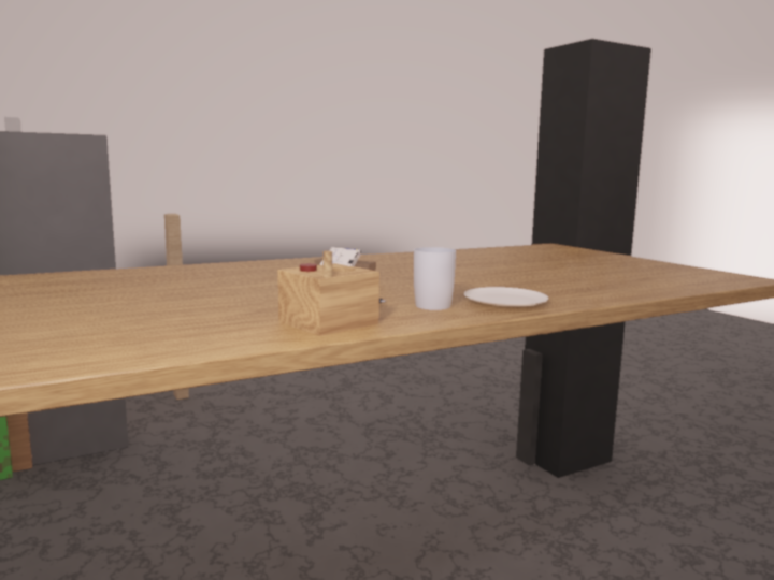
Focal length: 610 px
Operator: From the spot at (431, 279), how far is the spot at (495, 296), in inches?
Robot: approximately 6.4 inches
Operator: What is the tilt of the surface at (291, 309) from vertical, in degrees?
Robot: approximately 0°
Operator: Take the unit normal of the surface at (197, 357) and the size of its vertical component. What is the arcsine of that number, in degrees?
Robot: approximately 89°
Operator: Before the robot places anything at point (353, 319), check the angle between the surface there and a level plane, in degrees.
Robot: approximately 90°
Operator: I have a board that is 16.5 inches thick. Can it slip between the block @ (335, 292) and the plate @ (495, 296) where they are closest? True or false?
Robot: false
